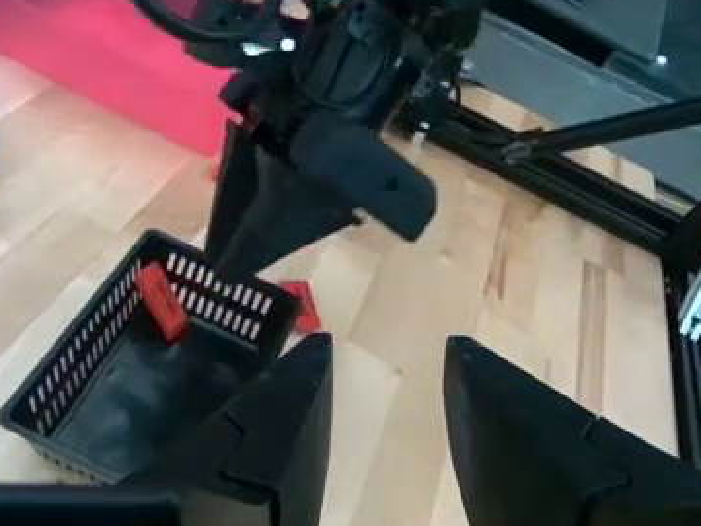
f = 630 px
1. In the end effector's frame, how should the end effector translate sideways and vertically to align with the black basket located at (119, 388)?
Left: 14.1 centimeters, then down: 15.9 centimeters.
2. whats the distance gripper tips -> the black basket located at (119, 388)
32.3 centimeters.
